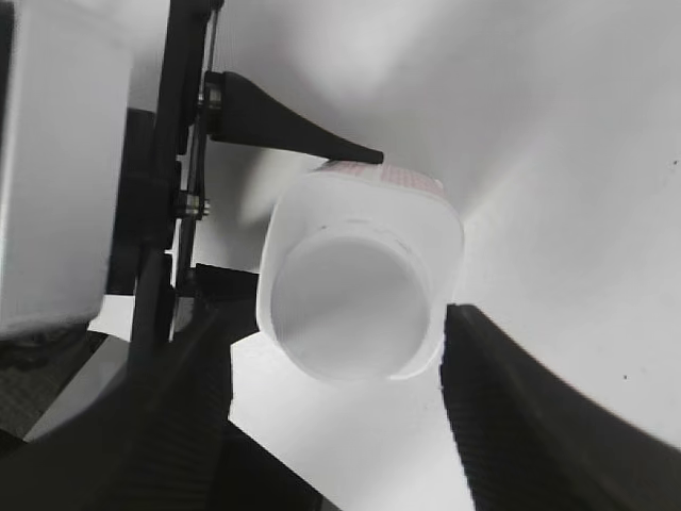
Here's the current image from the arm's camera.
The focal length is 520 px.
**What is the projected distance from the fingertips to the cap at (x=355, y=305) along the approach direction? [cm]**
0.6 cm.

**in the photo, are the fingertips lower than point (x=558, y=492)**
No.

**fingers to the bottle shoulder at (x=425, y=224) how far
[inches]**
1.7 in.

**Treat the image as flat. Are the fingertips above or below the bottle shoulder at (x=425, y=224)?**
Below.

